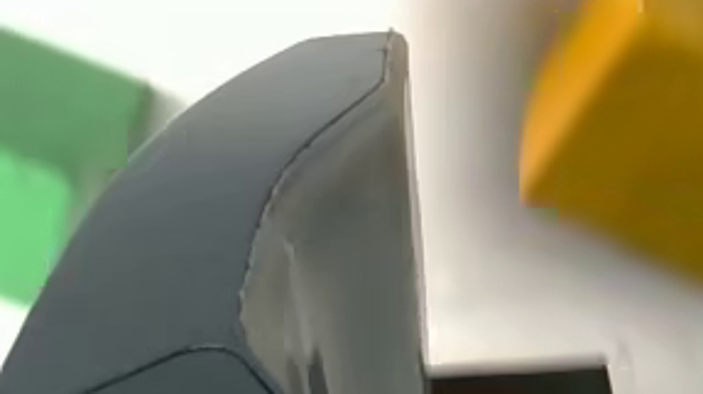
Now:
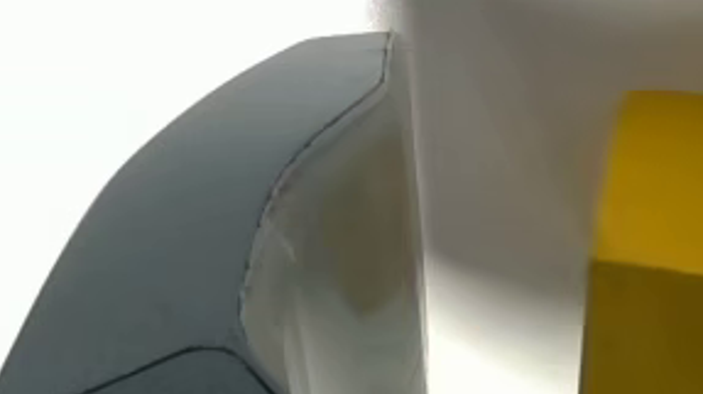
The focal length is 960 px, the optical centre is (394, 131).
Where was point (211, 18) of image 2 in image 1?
out of view
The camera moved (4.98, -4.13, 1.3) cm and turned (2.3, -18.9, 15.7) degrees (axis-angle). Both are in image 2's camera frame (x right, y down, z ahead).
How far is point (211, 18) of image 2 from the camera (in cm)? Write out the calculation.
In image 1: out of view, so can't triangulate
Estimated depth ~ 16.4 cm
